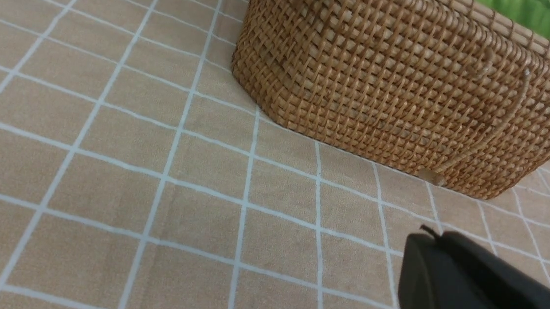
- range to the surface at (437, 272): 3.8 inches
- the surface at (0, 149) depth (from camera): 8.1 inches
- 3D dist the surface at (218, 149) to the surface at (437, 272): 7.5 inches
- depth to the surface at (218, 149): 10.7 inches
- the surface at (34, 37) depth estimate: 10.4 inches
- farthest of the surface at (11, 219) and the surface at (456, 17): the surface at (456, 17)
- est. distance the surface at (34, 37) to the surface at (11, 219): 5.0 inches
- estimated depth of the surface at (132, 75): 11.0 inches
